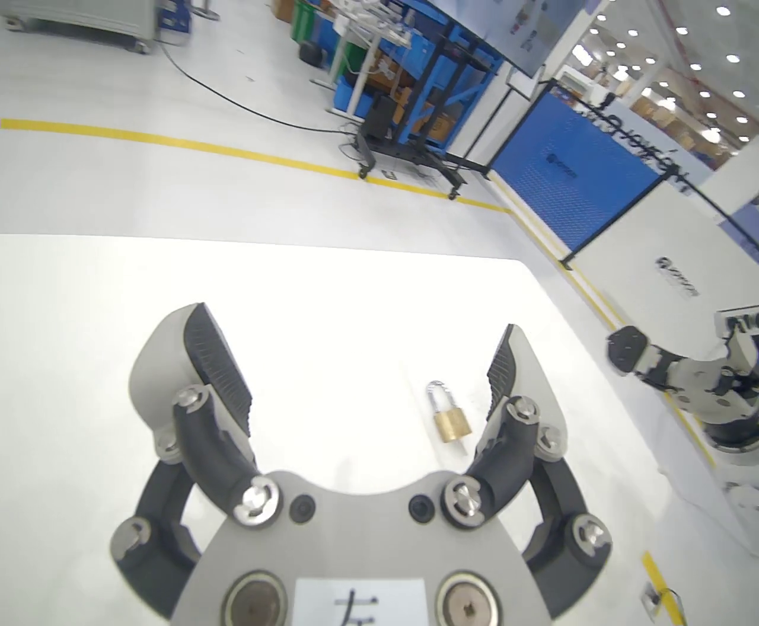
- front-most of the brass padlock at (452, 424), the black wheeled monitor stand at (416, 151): brass padlock
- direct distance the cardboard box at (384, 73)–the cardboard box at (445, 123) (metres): 0.75
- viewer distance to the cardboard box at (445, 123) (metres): 2.82
